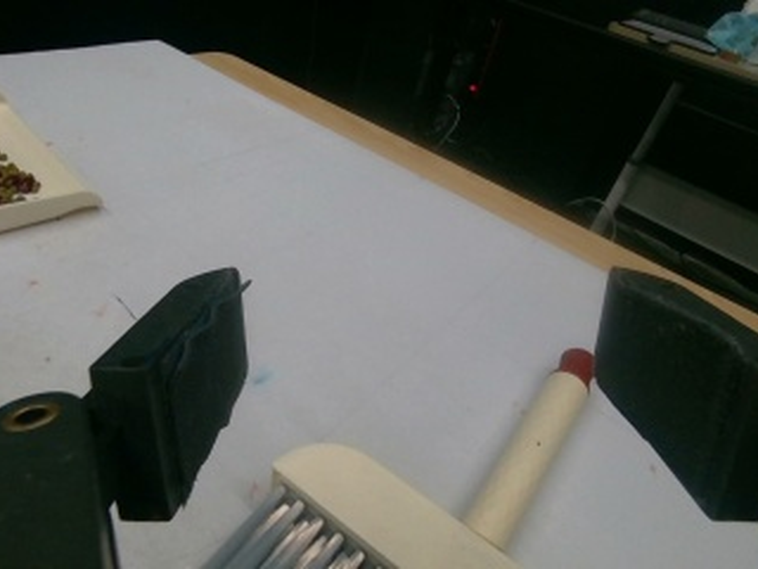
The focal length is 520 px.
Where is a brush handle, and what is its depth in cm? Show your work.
Position in the image: (500, 503)
Opposite edges: (511, 443), (548, 463)
Apparent size = √((548 - 511)² + (463 - 443)²) = 42 px
Actual size ≈ 1.8 cm
Depth = focal length × actual size / apparent size = 520 × 1.8 / 42 = 22.3 cm
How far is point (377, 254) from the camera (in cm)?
36.6
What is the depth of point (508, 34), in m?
1.78
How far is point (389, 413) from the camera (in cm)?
26.0
